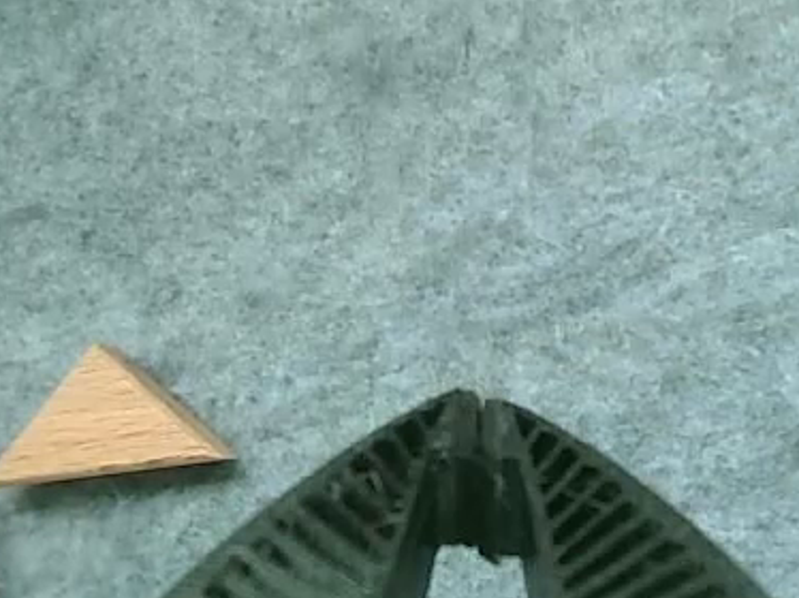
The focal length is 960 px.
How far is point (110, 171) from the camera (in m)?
0.203
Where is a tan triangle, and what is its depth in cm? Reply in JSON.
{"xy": [107, 419], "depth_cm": 17.9}
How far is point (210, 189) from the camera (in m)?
0.198
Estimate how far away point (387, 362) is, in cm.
18.5
